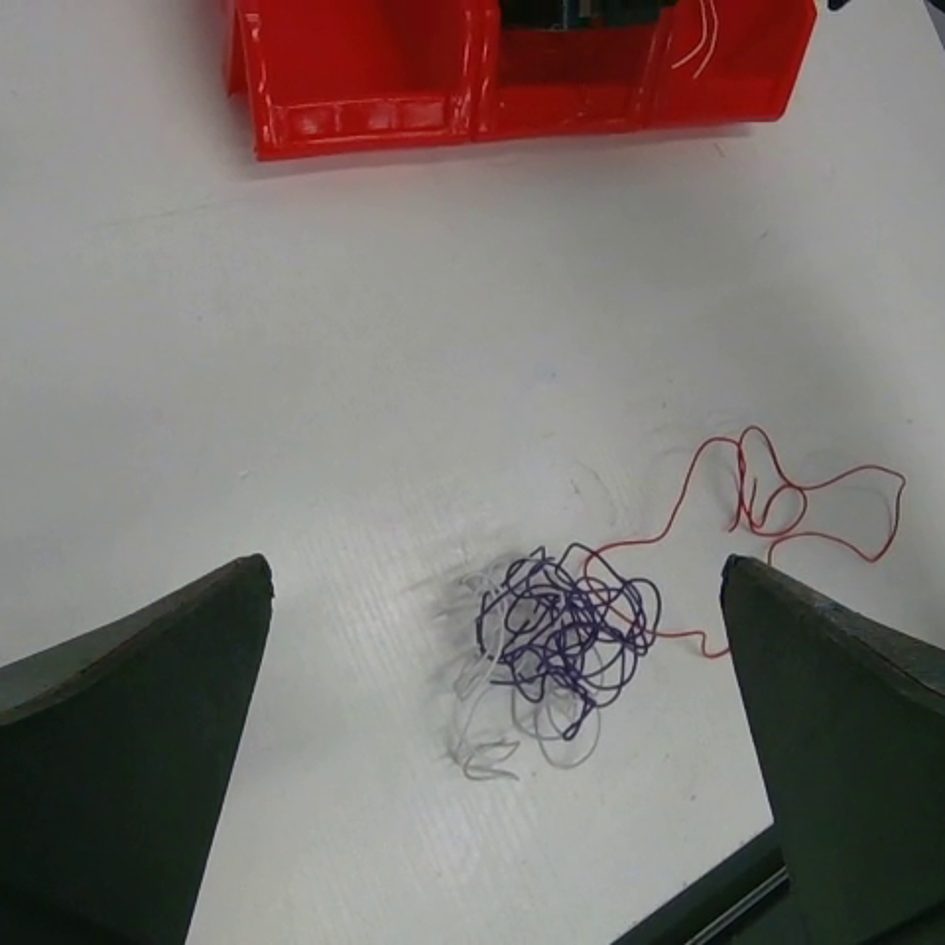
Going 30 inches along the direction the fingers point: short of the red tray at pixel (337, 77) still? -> no
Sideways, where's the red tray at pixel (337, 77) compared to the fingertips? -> 3.7 inches to the left
